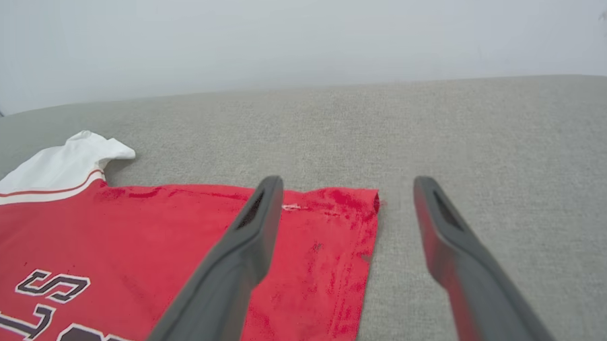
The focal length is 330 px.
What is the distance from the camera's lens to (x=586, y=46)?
19.46 inches

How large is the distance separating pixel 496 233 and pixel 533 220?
33 mm

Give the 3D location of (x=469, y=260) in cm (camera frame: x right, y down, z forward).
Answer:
(3.7, 2.0, 7.0)

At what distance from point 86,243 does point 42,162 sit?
0.661 ft

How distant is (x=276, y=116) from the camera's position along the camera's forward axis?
41.4cm

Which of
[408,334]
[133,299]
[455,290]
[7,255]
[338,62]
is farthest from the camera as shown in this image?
[338,62]

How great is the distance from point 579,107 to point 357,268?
0.311 meters

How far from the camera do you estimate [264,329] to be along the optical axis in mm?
214

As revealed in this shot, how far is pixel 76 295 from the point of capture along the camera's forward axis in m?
0.270

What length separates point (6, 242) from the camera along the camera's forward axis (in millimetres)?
333

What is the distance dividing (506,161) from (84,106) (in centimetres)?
64.7

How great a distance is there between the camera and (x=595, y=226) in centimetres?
21.5

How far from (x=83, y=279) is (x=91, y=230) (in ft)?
0.178

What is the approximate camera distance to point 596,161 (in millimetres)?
258

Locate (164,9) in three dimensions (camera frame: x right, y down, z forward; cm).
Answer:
(-25.9, -30.4, 63.8)

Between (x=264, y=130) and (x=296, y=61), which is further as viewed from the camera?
(x=296, y=61)

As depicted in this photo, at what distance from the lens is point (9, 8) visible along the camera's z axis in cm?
72.0

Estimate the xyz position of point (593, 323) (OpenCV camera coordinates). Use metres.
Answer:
(0.175, 0.093, 0.174)

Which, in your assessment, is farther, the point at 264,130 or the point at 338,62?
the point at 338,62

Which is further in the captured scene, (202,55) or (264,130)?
(202,55)

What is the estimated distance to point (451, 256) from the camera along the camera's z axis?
0.241ft

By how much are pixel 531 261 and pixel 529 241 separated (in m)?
0.016

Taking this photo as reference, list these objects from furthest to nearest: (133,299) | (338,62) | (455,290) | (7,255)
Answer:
(338,62), (7,255), (133,299), (455,290)
